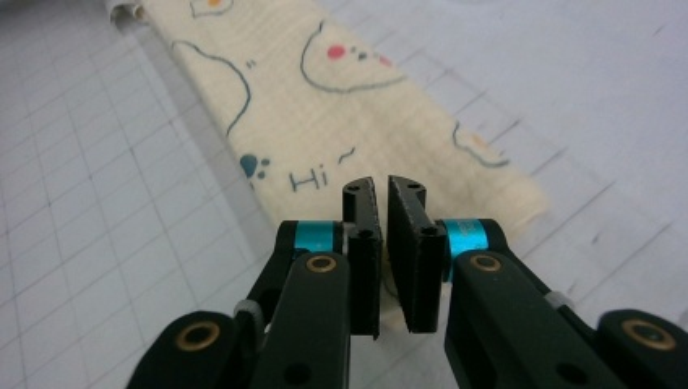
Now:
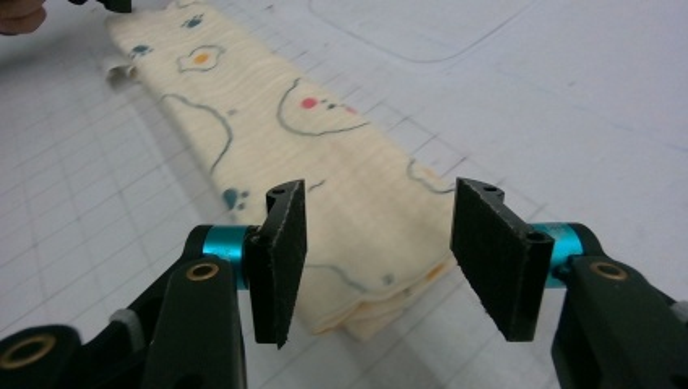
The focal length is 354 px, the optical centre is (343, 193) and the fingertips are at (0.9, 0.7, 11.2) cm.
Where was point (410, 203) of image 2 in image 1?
[455, 176]
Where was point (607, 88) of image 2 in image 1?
out of view
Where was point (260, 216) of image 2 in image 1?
[282, 188]
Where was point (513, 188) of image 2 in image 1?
[575, 161]
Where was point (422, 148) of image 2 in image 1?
[467, 108]
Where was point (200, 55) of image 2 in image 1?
out of view
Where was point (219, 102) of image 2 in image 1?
[236, 52]
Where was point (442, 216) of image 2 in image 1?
[493, 193]
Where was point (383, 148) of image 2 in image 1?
[423, 108]
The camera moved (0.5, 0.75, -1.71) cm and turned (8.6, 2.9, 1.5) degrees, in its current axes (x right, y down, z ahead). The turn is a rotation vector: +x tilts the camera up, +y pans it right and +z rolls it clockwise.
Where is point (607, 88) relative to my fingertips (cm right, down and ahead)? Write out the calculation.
Same point in image 1: out of view, so can't triangulate
Estimated depth: about 17.0 cm
Right of the camera = (x - centre x) * depth / focal length = (607 - 343) * 17.0 / 354 = 12.7 cm
Down from the camera = (y - centre y) * depth / focal length = (88 - 193) * 17.0 / 354 = -5.0 cm
Offset = (right, down, depth) - fingertips = (12.7, -5.0, 17.0) - (0.9, 0.7, 11.2) = (11.8, -5.7, 5.8) cm
Is that point where the fingertips would close? no
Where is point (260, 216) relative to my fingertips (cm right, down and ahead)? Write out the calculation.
Same point in image 1: (282, 188)
Lens distortion: small
Corrected for the turn = (282, 188) rotated by (-8.6, -2.9, -1.5) degrees = (263, 244)
Disparity in y = 244 - 216 = 28 px
Pixels from centre = 244 - 193 = 51 px
Depth = (focal length * move down - pixels from centre * move ahead) / disparity = (354 * 0.75 - 51 * (-1.71)) / 28 = (265.5 - (-87.21)) / 28 = 352.71 / 28 = 12.6 cm
Right of the camera = (x - centre x) * depth / focal length = (260 - 343) * 12.6 / 354 = -3.0 cm
Down from the camera = (y - centre y) * depth / focal length = (216 - 193) * 12.6 / 354 = 0.8 cm
Offset = (right, down, depth) - fingertips = (-3.0, 0.8, 12.6) - (0.9, 0.7, 11.2) = (-3.9, 0.1, 1.4) cm
Is that point where the fingertips would close? maybe
